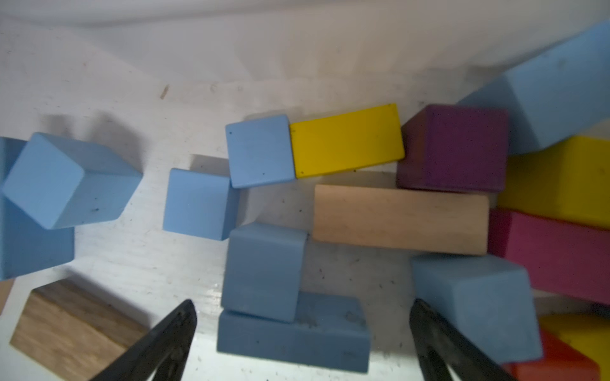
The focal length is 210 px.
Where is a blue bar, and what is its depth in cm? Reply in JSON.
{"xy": [293, 340], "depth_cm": 8.4}
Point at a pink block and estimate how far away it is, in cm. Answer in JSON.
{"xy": [554, 257], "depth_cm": 8.7}
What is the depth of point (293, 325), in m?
0.085
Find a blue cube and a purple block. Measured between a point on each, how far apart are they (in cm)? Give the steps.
Blue cube: pixel (263, 270), depth ≈ 8.4 cm
Purple block: pixel (452, 148), depth ≈ 7.9 cm
Gap across the image ≈ 8.3 cm
Depth gap = 8.4 − 7.9 = 0.5 cm
Total distance = √(gap across the image² + depth gap²) = √(8.3² + 0.5²) = 8.3 cm
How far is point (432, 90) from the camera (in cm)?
10.8
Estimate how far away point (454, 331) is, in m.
0.074
